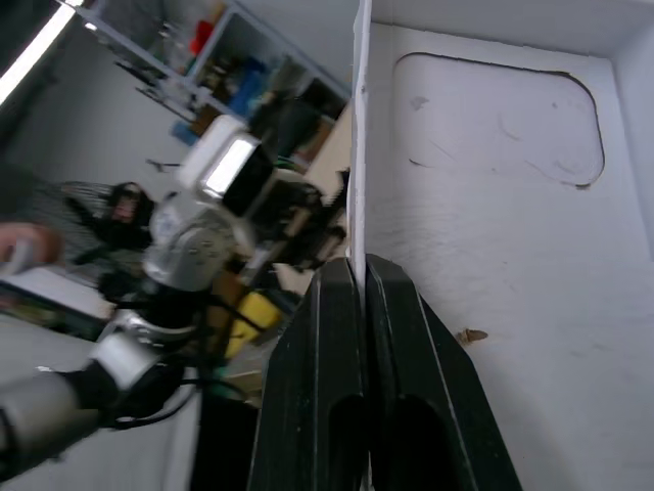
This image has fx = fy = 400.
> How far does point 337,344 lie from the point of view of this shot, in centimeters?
6.3 cm
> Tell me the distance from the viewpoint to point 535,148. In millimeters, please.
150 mm
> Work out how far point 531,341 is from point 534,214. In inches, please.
1.8 in
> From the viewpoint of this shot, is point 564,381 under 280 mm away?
yes
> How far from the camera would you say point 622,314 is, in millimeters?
126 mm
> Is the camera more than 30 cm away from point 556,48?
no
